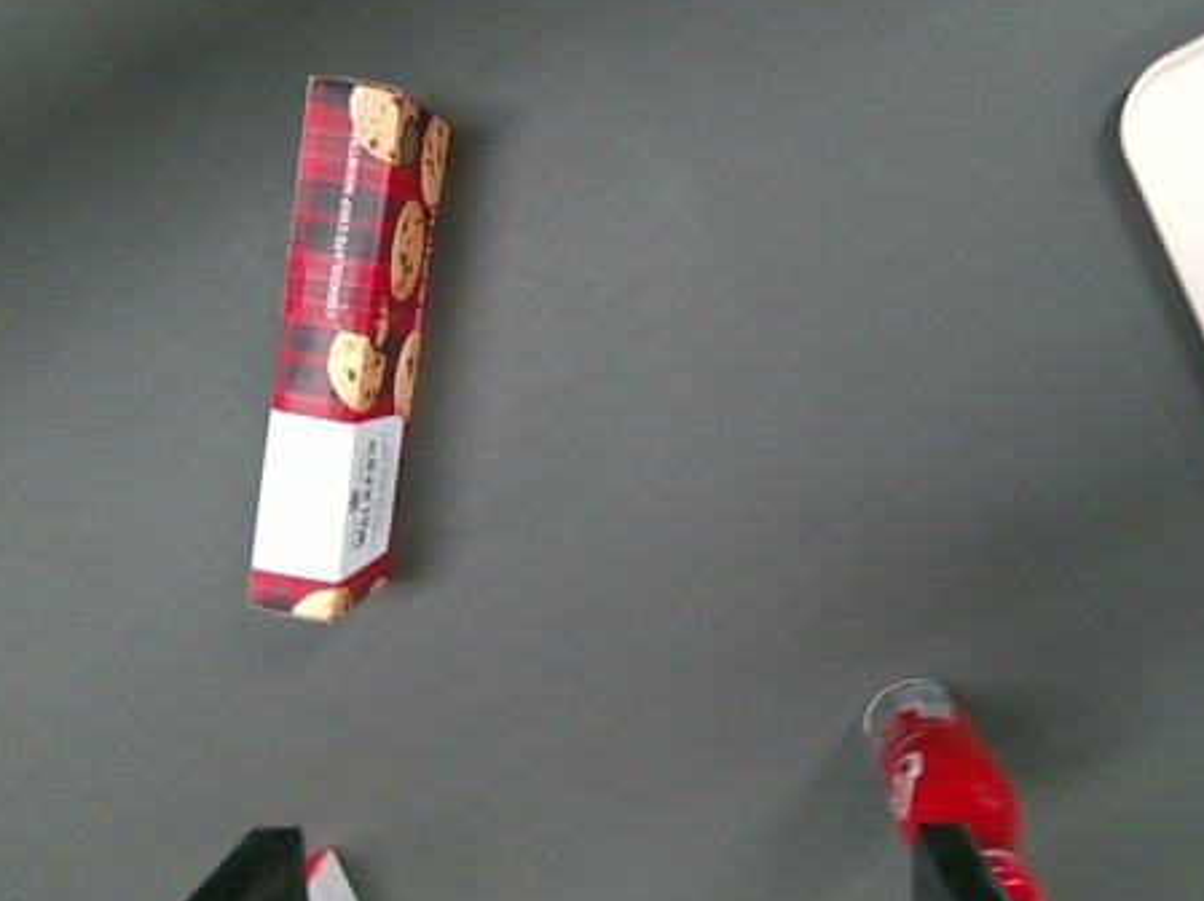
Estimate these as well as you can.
Longest visible extent of the red cookie box? Answer in a sentence.
The longest side of the red cookie box is approximately 0.231 metres.

